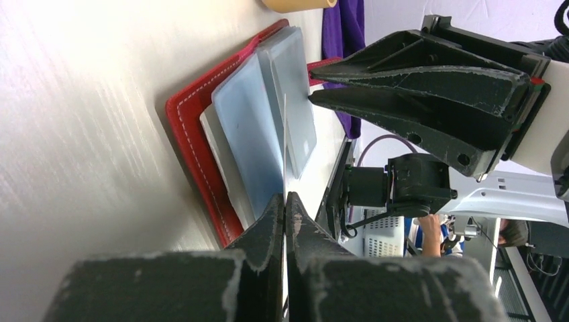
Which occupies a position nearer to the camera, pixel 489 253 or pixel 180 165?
pixel 180 165

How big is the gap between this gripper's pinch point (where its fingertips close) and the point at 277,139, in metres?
0.05

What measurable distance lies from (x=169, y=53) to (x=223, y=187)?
6.1 centimetres

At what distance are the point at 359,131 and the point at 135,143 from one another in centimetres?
48.1

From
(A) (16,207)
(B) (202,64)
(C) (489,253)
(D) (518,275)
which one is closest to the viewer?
(A) (16,207)

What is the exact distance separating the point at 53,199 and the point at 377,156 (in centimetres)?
75.2

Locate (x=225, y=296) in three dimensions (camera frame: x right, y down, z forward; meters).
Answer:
(-0.007, 0.014, 0.031)

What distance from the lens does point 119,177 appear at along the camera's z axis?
9.1 cm

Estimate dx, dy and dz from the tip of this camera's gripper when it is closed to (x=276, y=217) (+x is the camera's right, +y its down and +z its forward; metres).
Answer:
(-0.003, 0.001, -0.043)

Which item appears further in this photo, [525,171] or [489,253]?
[489,253]

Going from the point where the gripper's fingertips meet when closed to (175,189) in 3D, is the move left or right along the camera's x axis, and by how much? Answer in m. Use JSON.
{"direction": "left", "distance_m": 0.043}

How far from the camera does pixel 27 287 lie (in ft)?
0.23

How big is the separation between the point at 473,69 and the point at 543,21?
56.4 cm

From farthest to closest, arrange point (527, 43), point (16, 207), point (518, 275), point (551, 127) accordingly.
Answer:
1. point (518, 275)
2. point (527, 43)
3. point (551, 127)
4. point (16, 207)

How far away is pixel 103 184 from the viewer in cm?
8.6

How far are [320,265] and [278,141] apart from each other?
0.500 feet

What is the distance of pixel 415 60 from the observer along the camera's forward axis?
0.655 ft

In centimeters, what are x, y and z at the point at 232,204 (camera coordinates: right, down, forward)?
(-2.7, 2.0, 13.8)

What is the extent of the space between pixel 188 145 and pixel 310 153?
129 mm

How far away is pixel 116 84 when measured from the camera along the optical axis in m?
0.09

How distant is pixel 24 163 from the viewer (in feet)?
0.22

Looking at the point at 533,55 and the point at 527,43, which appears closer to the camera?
the point at 533,55

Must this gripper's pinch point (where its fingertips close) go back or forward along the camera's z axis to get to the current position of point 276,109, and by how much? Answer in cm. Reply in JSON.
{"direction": "forward", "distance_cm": 2.3}

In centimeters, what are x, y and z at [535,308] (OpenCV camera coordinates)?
(309.5, 184.3, 361.0)

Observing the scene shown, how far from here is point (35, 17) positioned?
2.73 inches

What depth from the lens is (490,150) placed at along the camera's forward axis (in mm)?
167

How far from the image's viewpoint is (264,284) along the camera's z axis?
1.82 inches
